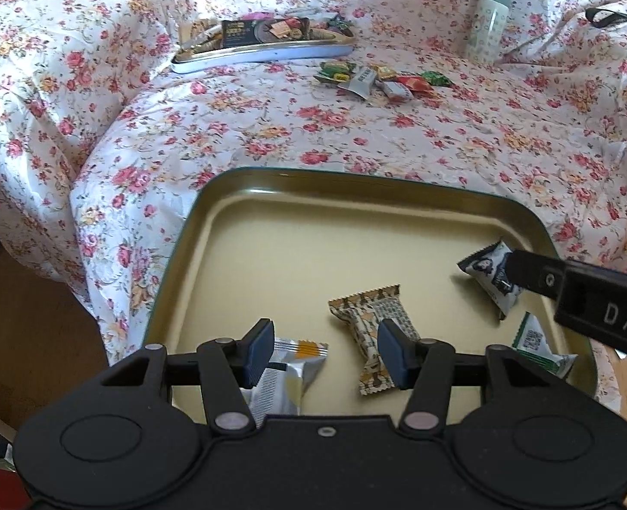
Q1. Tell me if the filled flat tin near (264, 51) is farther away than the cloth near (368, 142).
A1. Yes

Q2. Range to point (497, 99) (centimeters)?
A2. Approx. 38.6 cm

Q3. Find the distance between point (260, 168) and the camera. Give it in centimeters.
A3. Approx. 26.3 cm

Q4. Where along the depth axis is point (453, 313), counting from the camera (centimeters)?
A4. Approx. 22.4 cm

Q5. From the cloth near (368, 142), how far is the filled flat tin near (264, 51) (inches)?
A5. Approx. 10.0 in

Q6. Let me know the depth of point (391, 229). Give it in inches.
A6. Approx. 10.4 in

